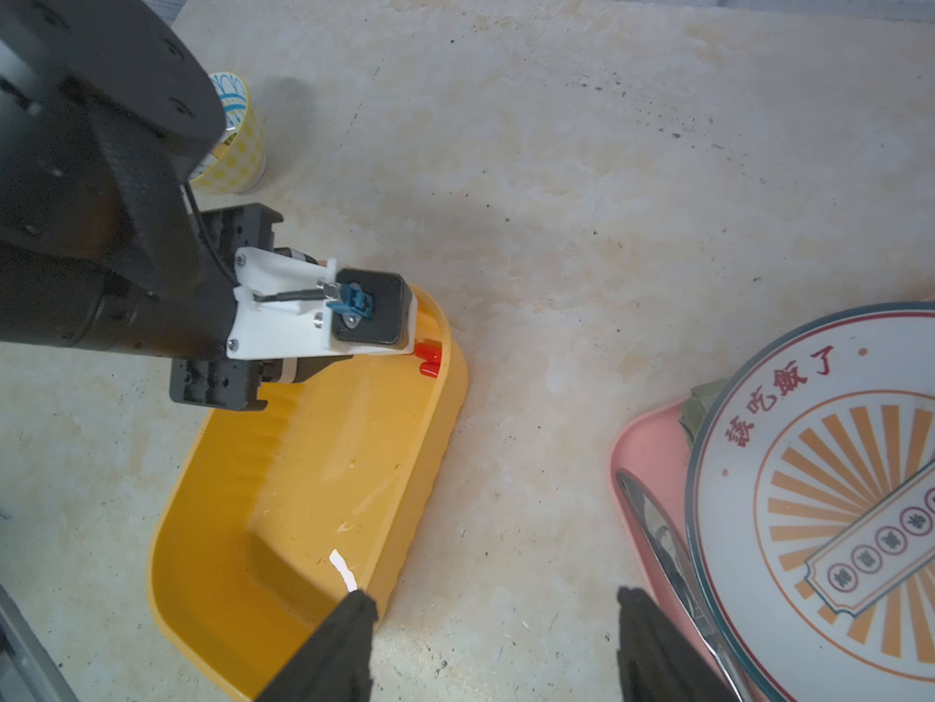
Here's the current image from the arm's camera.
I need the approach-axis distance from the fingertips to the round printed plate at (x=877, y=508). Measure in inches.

The round printed plate at (x=877, y=508): 3.5 in.

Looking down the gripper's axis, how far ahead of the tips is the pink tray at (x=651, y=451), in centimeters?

13.6 cm forward.

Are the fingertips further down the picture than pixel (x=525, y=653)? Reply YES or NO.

NO.

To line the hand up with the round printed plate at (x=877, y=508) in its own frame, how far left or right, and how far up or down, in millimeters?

Shift 191 mm right and 58 mm down.

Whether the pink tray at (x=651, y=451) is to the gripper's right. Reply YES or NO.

YES

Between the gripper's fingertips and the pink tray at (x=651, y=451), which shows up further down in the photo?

The gripper's fingertips are further down in the photo.

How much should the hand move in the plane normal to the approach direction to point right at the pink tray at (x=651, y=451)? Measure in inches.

It's 3.7 in right and 2.5 in down in the gripper's frame.

